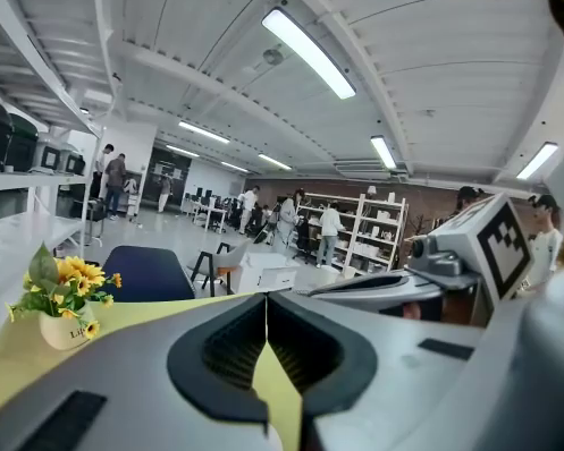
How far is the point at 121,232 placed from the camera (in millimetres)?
2571

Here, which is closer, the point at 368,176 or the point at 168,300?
the point at 168,300

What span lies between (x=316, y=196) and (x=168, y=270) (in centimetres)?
498.1

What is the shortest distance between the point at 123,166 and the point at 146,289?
4.497m

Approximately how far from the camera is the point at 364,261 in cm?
404.0

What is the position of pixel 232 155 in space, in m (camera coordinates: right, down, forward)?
(-1.639, -2.326, 5.243)

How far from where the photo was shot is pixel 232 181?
569.1 cm

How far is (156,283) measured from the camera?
593mm

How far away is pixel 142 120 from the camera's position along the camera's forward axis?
11.245 feet

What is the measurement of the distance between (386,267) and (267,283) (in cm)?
291.1

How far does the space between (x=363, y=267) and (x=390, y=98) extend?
3.533 meters

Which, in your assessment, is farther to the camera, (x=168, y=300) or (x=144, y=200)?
(x=144, y=200)

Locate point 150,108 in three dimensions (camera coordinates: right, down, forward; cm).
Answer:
(-314.4, -283.0, 286.6)

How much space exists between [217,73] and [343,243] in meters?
4.537

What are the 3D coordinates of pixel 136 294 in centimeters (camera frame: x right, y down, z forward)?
(-54.7, 28.1, 50.8)

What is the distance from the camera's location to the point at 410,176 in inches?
145.48

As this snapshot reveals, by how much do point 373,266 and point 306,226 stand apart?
6.992ft

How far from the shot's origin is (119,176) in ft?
9.829

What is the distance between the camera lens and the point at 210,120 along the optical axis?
3.489 metres

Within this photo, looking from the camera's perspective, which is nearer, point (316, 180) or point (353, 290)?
point (353, 290)

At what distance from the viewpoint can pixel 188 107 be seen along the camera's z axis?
9.518 ft

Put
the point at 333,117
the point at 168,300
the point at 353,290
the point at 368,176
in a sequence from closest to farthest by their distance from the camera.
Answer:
the point at 353,290, the point at 168,300, the point at 333,117, the point at 368,176

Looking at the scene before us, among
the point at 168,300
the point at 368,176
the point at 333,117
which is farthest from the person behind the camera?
the point at 368,176
